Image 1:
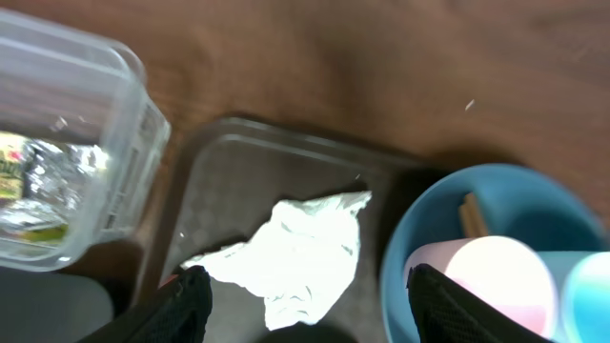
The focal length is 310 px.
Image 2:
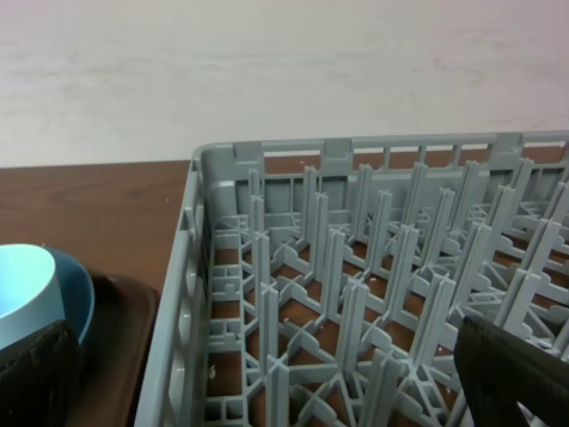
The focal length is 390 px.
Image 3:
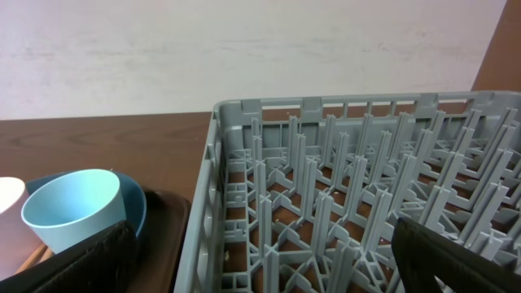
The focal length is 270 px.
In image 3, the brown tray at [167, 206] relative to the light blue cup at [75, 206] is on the right.
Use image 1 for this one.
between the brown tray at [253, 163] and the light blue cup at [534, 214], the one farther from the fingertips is the light blue cup.
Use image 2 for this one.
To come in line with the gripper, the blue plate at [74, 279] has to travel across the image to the right.
